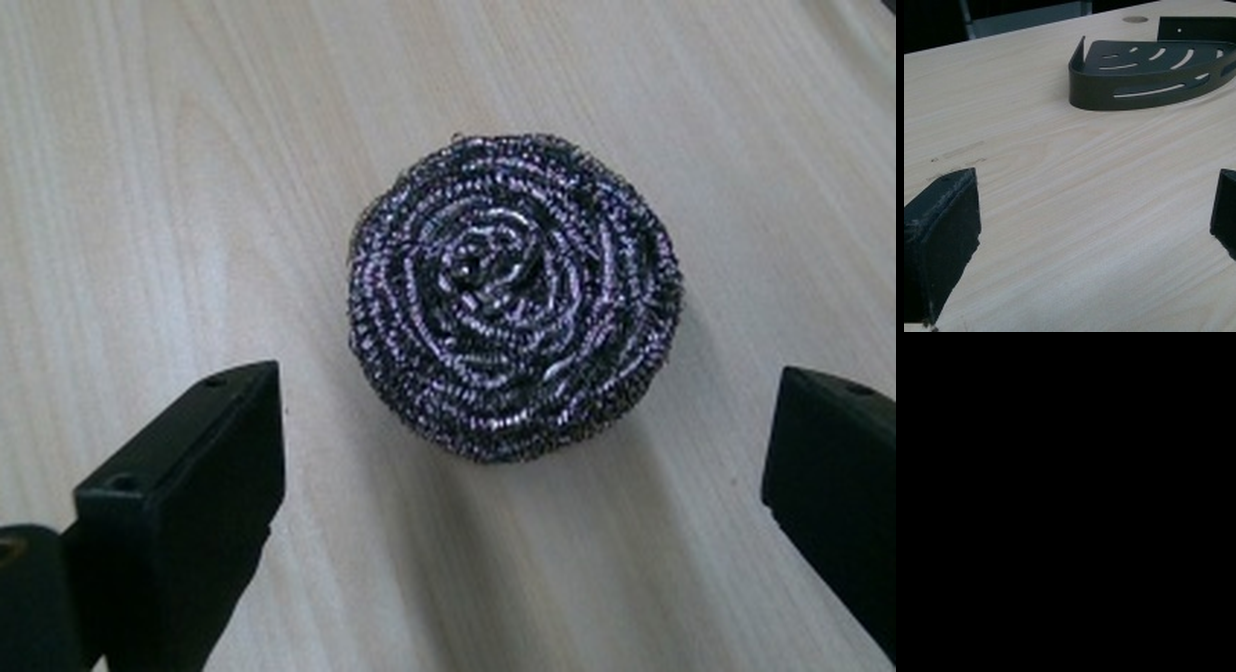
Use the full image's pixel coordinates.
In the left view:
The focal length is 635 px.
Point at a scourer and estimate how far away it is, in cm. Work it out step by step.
Pixel: (516, 292)
Edges: (394, 412), (625, 182)
Apparent size = √((625 - 394)² + (412 - 182)²) = 326 px
Physical size ≈ 5.5 cm
Depth = focal length · physical size / apparent size = 635 · 5.5 / 326 = 10.7 cm
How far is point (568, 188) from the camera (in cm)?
10.7
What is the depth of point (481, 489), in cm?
13.3
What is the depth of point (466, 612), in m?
0.128
